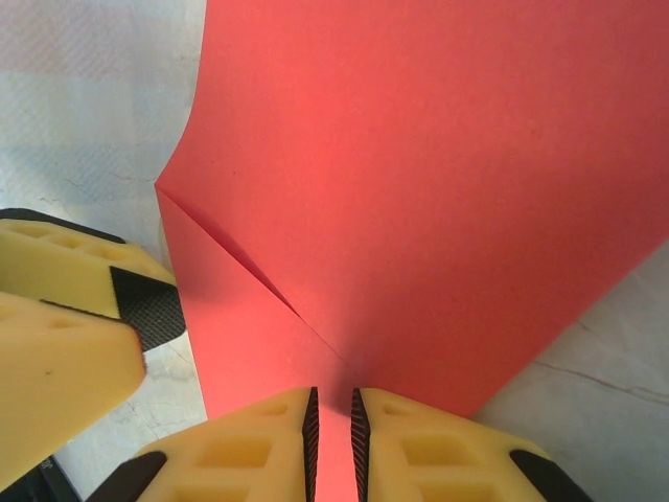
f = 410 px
nearer to lens (the point at (215,356) / the point at (410,300)) ... point at (410,300)
proximity winner the point at (321,481) vs the point at (446,347) ... point at (446,347)
the point at (413,279) depth estimate (inches) ... 3.0
nearer to lens (the point at (298,423) / the point at (283,265)) ... point at (298,423)
